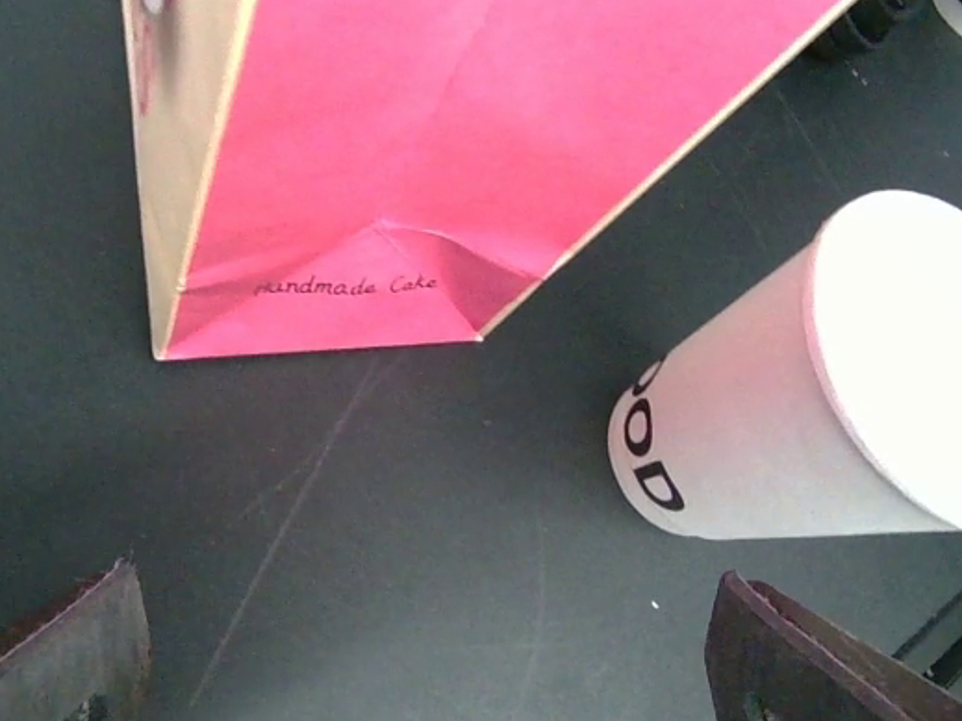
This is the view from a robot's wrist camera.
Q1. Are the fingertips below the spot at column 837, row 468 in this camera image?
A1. yes

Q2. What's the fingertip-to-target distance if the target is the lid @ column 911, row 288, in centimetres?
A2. 15.0cm

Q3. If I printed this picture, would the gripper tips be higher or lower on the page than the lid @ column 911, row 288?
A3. lower

